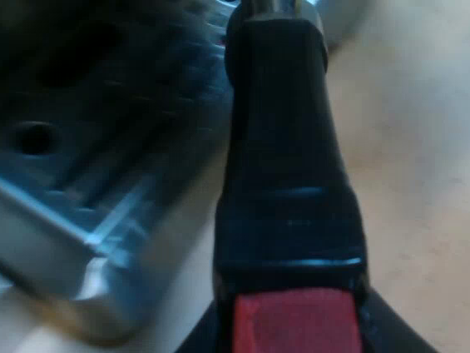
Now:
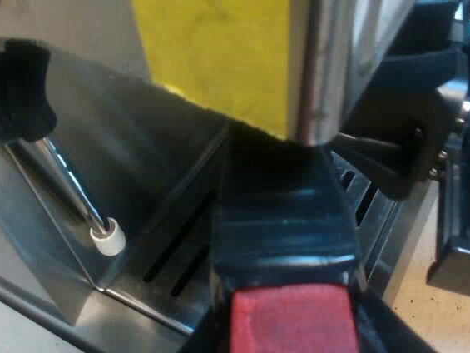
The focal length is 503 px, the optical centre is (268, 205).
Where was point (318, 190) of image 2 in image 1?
moved
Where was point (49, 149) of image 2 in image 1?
out of view
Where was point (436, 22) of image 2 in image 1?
out of view
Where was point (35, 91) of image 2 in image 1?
out of view
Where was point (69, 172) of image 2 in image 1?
out of view
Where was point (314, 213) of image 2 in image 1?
moved
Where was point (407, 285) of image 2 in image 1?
hidden
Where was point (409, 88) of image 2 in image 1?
out of view
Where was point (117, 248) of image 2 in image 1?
out of view
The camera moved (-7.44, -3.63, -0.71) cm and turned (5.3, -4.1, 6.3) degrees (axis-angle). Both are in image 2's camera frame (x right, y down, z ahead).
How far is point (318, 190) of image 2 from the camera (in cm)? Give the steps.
Match in image 1: it moved, so can't triangulate
Estimated depth ≈ 9.3 cm
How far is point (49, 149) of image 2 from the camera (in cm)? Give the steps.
Match in image 1: out of view, so can't triangulate
Estimated depth ≈ 17.2 cm
